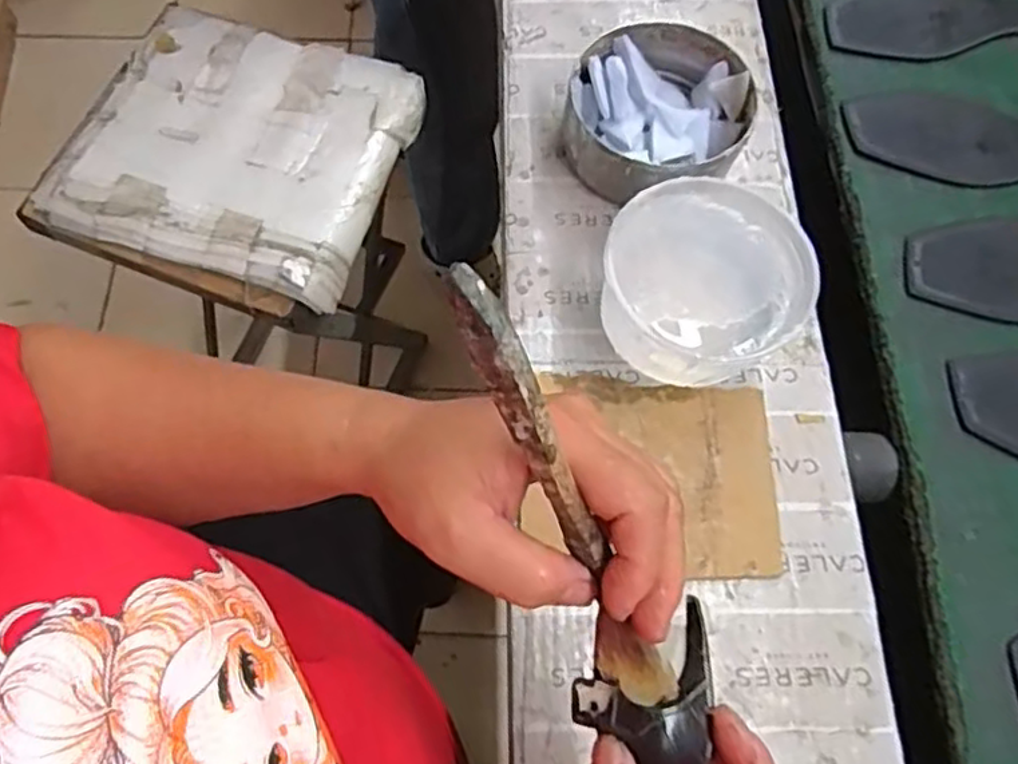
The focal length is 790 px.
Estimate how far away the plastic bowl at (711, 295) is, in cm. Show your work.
Edge pixels: (601, 281), (820, 281)
Real size across the view: about 13.2 cm
Size in pixels = 820 - 601 = 219 px
Distance from the camera = focal length * real size / size in pixels = 790 * 13.2 / 219 = 47.6 cm
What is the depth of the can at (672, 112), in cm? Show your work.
Edge pixels: (563, 115), (756, 115)
Real size across the view: about 12.9 cm
Size in pixels = 756 - 563 = 193 px
Distance from the camera = focal length * real size / size in pixels = 790 * 12.9 / 193 = 52.8 cm
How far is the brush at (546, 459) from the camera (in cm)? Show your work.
Edge pixels: (449, 269), (652, 707)
Real size across the view: about 15.8 cm
Size in pixels = sqrt((652 - 449)^2 + (707 - 269)^2) = 483 px
Distance from the camera = focal length * real size / size in pixels = 790 * 15.8 / 483 = 25.8 cm
